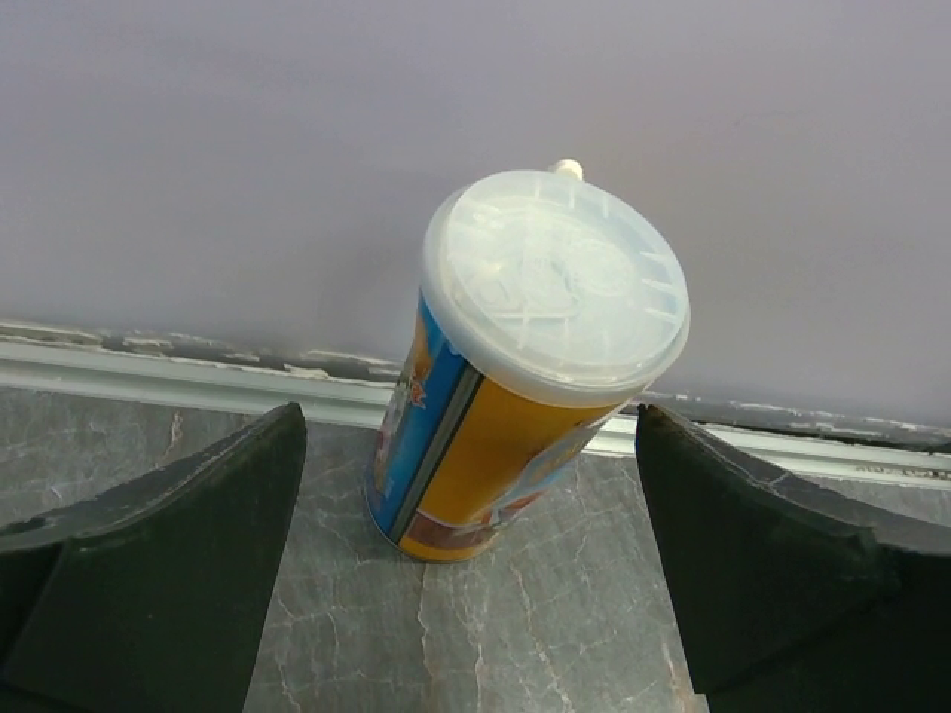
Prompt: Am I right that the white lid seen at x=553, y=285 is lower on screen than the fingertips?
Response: no

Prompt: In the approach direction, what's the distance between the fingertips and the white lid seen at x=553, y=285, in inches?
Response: roughly 0.6 inches

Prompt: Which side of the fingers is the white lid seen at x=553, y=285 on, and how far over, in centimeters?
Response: right: 2.0 centimeters

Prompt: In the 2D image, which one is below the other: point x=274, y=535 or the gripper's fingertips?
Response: point x=274, y=535

